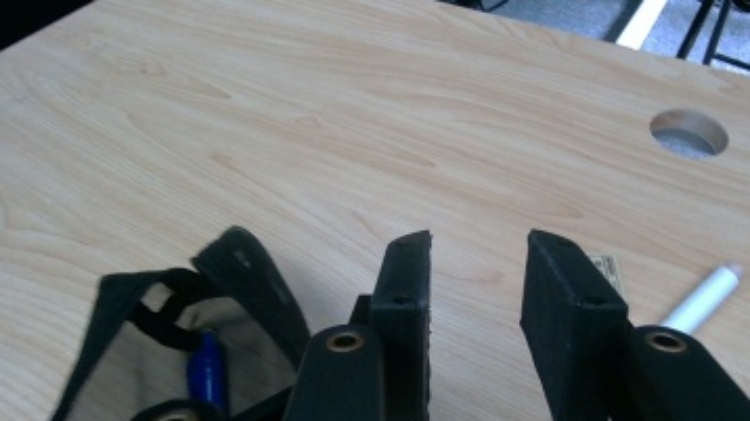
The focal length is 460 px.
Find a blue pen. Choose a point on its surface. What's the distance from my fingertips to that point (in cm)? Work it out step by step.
Where the fingertips would meet: at (469, 277), depth ≈ 11.2 cm
Blue pen: at (206, 380), depth ≈ 21.0 cm
Ahead = object depth - fingertip depth = 21.0 - 11.2 = 9.8 cm
Right of the fingertips ≈ -11.4 cm
Down from the fingertips ≈ 5.3 cm
Straight-line distance = sqrt(ahead^2 + right^2 + down^2) = sqrt(9.8^2 + (-11.4)^2 + 5.3^2) = 15.9 cm
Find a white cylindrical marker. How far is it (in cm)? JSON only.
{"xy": [702, 300], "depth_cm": 22.2}
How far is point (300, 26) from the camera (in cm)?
40.6
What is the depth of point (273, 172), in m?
0.30
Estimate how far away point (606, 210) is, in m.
0.27
